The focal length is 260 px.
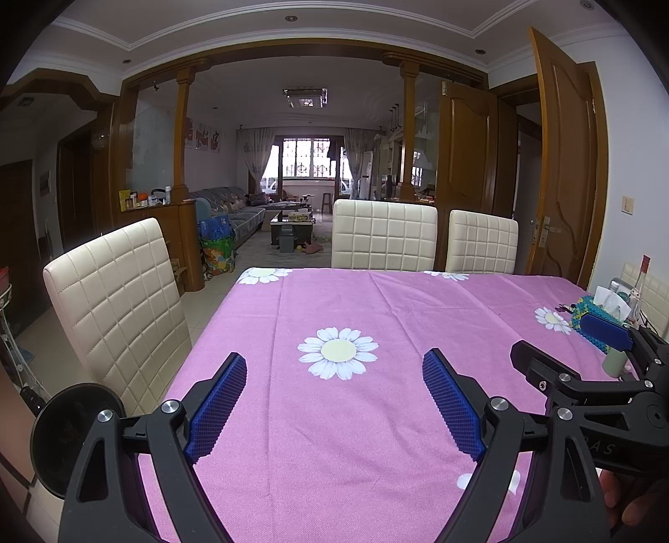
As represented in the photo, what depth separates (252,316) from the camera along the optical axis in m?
0.513

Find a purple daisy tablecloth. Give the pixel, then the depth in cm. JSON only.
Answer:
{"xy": [376, 309], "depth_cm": 56.2}

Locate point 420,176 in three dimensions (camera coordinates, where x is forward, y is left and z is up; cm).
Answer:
(242.8, -89.7, 112.8)

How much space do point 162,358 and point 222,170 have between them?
16.285ft

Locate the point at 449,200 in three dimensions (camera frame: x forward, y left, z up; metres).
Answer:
(1.946, -0.968, 0.708)

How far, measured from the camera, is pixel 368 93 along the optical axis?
324.6 cm

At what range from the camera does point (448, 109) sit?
1.645m

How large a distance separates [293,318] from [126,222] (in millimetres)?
2528

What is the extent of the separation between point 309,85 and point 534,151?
3229 millimetres

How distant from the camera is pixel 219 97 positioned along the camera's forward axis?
297.3 cm

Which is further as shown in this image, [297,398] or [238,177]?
[238,177]

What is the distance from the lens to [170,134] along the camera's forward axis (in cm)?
220.5

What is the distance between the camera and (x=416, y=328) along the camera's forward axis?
0.495 m

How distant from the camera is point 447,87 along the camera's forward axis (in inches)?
61.41

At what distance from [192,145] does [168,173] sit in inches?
51.62

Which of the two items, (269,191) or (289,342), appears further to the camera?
(269,191)

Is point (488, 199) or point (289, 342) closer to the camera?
point (289, 342)

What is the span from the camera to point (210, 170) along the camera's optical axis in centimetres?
397.5
